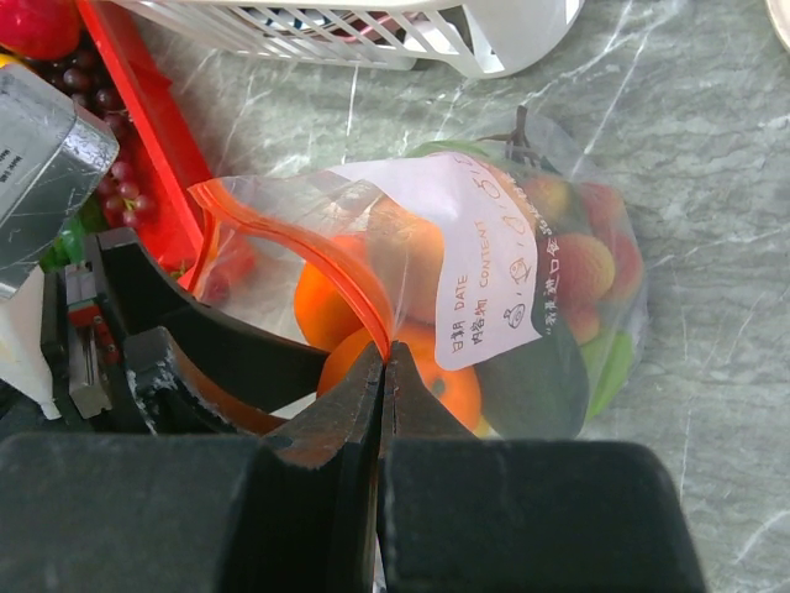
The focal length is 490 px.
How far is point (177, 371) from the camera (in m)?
0.114
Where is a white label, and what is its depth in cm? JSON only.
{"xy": [489, 268], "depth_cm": 16.7}
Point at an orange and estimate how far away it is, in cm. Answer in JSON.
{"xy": [325, 315], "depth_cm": 24.8}
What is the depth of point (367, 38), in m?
0.312
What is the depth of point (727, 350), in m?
0.305
